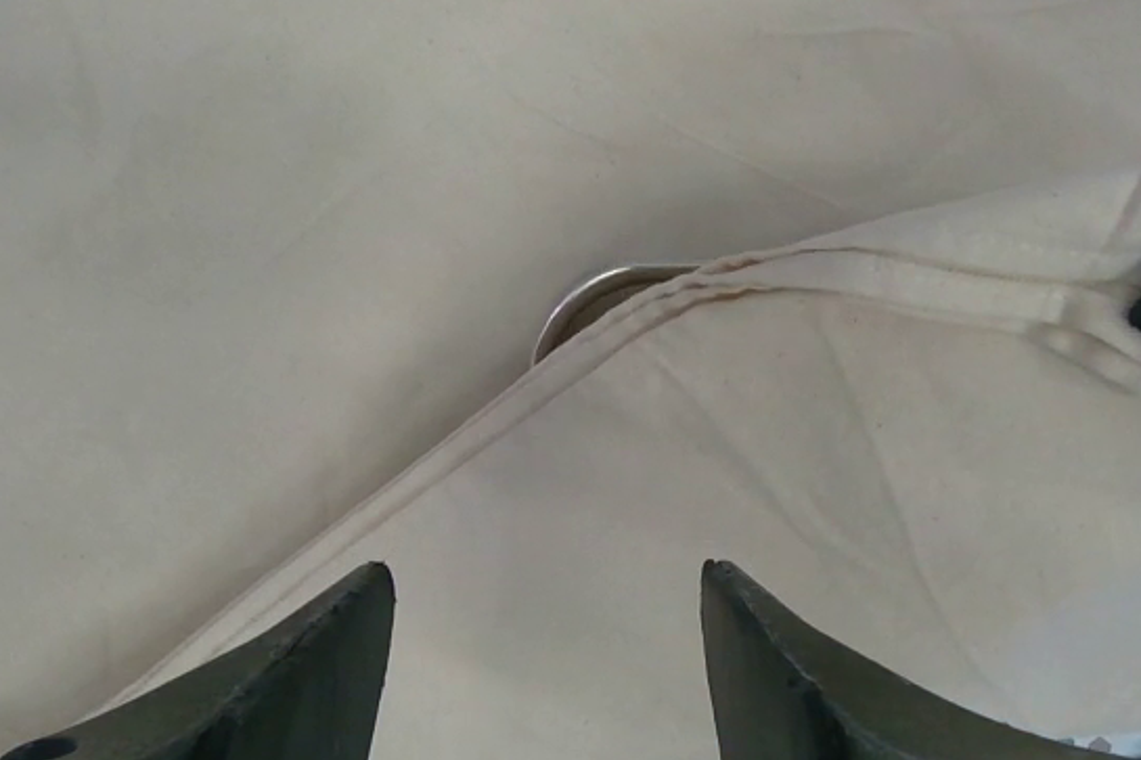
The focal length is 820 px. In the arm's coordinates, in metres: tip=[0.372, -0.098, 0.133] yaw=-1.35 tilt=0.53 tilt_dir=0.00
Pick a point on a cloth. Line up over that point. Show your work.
Cloth: pixel (266, 197)
Going straight down, the gripper lands at: (515, 401)
Gap right in the image ≈ -0.068 m
Gap up in the image ≈ 0.061 m
Image right, in the arm's axes = (cos(yaw), sin(yaw)) = (cos(-1.35), sin(-1.35)) = (0.219, -0.976)
Image up, in the arm's axes = (-sin(yaw), cos(yaw)) = (0.976, 0.219)
Move = gap right × image right + gap up × image up = -0.068 × (0.219, -0.976) + 0.061 × (0.976, 0.219) = (0.045, 0.080) m
Goal = tip + move = (0.372, -0.098) + (0.045, 0.080) = (0.417, -0.018) m
Distance to move = √(0.045² + 0.080²) = 0.092 m
Lined up already (within 0.02 m)? 0.092 ≥ 0.02, so no
